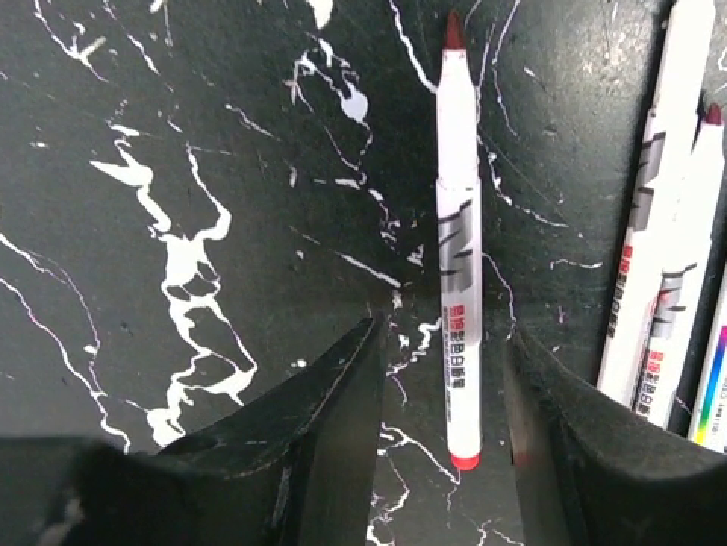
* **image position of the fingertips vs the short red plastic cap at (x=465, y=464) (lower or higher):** Higher.
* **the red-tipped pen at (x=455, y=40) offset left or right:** Right: 0.3 centimetres.
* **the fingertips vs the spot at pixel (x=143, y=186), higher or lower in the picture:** Lower.
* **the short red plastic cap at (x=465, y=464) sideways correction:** Right: 0.7 centimetres.
